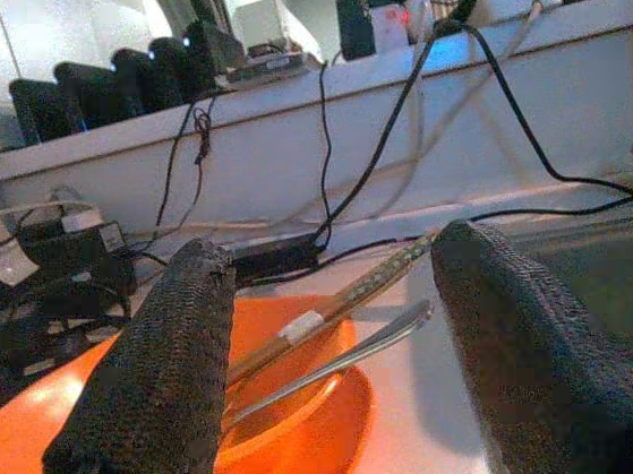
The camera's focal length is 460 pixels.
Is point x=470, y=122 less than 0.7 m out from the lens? Yes.
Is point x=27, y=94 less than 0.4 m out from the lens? No.
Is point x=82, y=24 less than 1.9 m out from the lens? Yes.
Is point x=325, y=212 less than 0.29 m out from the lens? No.
